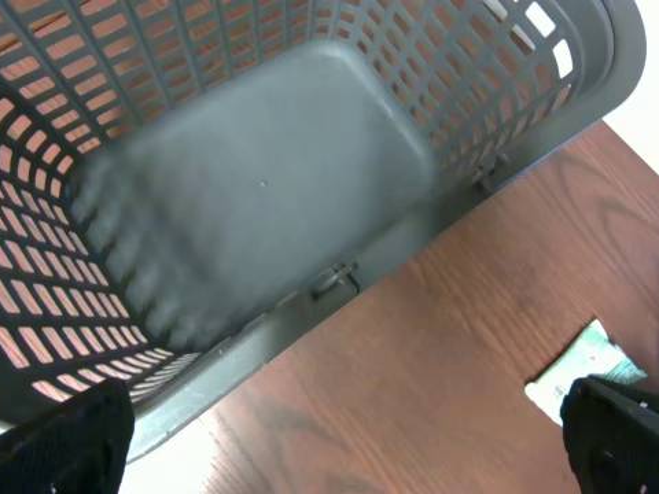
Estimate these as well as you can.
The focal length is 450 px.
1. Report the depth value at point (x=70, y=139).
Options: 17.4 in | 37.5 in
17.4 in
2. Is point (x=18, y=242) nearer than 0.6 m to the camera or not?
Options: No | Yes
Yes
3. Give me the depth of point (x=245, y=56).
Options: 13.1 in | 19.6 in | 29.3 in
19.6 in
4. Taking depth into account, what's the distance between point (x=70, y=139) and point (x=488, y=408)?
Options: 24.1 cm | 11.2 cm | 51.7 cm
51.7 cm
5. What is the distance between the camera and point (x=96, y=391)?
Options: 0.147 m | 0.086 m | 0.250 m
0.086 m
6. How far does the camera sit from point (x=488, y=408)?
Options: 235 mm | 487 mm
487 mm
